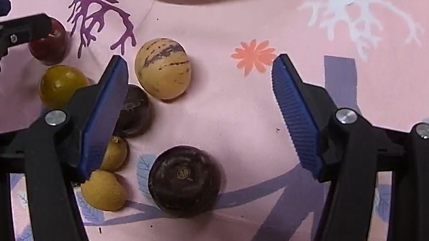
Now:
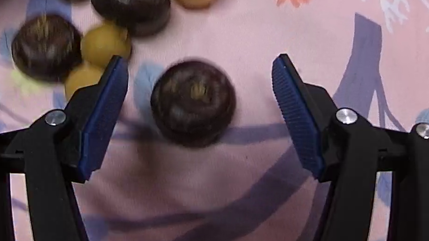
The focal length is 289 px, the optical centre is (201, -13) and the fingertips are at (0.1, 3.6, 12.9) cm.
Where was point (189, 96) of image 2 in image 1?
[177, 178]
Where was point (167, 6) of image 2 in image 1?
[145, 106]
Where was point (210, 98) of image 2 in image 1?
[194, 177]
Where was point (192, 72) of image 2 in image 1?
[175, 158]
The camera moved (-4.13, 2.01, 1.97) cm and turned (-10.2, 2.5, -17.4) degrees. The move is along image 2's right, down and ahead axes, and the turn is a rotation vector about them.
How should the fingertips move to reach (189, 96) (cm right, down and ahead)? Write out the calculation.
In image 1: (177, 178)
Lens distortion: too large to triangulate
Estimated depth ≈ 12.6 cm
Right of the camera ≈ -0.5 cm
Down from the camera ≈ 5.0 cm
From the fingertips = (right, down, depth) - fingertips = (-0.5, 5.0, 12.6) - (0.1, 3.6, 12.9) = (-0.6, 1.4, -0.3) cm
Is that point where the fingertips would close? maybe
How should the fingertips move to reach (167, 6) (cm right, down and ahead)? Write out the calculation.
In image 1: (145, 106)
Lens distortion: too large to triangulate
Estimated depth ≈ 15.7 cm
Right of the camera = (x - centre x) × depth / focal length = (167 - 201) × 15.7 / 289 = -1.8 cm
Down from the camera = (y - centre y) × depth / focal length = (6 - (-13)) × 15.7 / 289 = 1.0 cm
From the fingertips = (right, down, depth) - fingertips = (-1.8, 1.0, 15.7) - (0.1, 3.6, 12.9) = (-1.9, -2.6, 2.8) cm
Is that point where the fingertips would close? no
